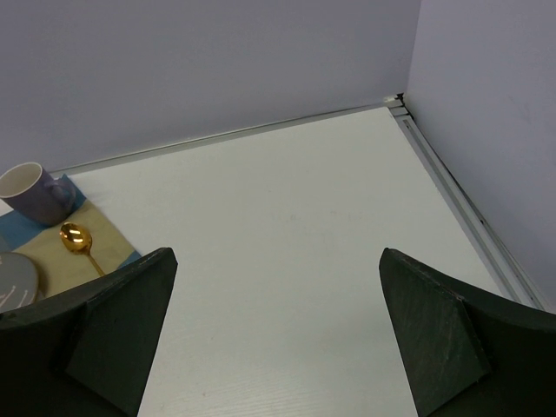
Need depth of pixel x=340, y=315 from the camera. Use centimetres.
It's roughly 45.3 centimetres from the lens.
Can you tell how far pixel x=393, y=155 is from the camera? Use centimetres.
About 62.0 centimetres.
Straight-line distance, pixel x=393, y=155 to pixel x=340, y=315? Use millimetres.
It's about 316 millimetres.
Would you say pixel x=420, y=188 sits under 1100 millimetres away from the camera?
yep
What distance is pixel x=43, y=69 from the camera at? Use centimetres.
Pixel x=43, y=69 sits about 58.3 centimetres away.
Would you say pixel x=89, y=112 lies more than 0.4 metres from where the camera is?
yep
